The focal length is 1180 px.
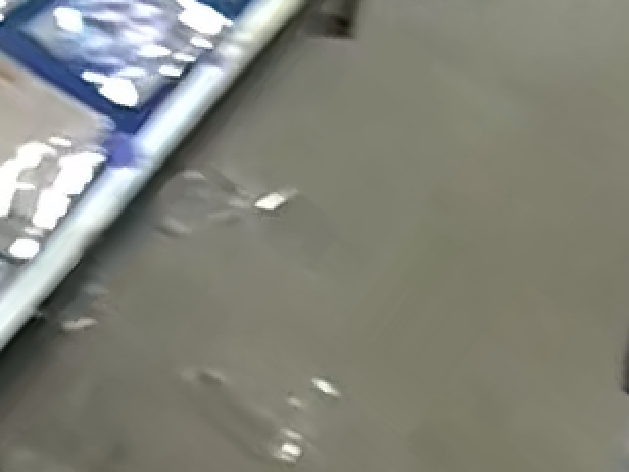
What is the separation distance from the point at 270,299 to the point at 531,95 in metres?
0.558

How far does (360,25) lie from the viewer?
172.9 centimetres

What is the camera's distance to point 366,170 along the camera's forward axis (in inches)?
65.95

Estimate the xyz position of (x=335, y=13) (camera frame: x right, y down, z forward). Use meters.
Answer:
(0.030, -0.319, 1.702)

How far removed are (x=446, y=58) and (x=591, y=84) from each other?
9.08 inches

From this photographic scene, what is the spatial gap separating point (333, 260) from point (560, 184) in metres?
0.365

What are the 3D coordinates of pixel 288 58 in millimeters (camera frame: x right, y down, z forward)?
(-36, -248, 1659)

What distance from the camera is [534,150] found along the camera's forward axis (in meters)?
1.773

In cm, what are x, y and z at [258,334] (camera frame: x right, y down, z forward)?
(-7.3, 12.1, 150.8)

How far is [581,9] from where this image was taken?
191.2cm

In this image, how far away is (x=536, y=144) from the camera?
1.779 metres

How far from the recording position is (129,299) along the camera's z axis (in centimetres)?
147.3

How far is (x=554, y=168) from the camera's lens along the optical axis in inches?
69.56

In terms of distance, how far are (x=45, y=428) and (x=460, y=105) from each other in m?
0.777

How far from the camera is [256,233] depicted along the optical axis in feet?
5.110

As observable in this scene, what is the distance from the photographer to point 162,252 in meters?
1.504
